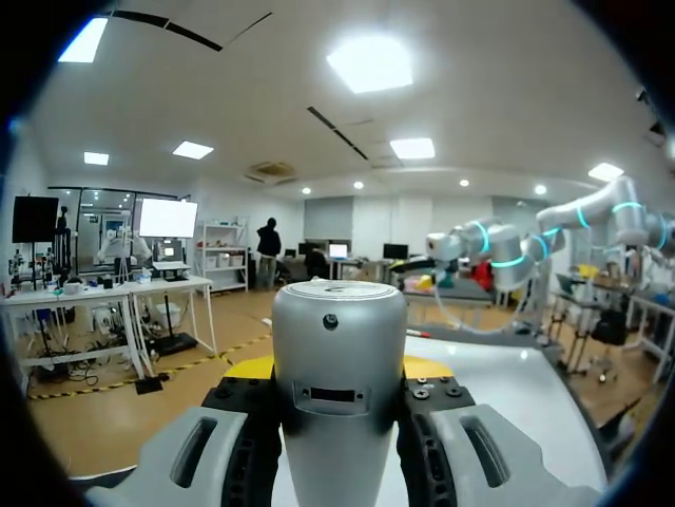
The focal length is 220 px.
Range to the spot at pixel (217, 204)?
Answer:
434.2 cm
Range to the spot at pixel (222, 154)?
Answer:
313.6 cm
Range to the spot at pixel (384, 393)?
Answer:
7.1 cm
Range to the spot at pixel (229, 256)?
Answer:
444.3 cm
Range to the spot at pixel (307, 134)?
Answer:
273.9 cm
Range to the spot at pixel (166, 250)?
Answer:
166.9 cm
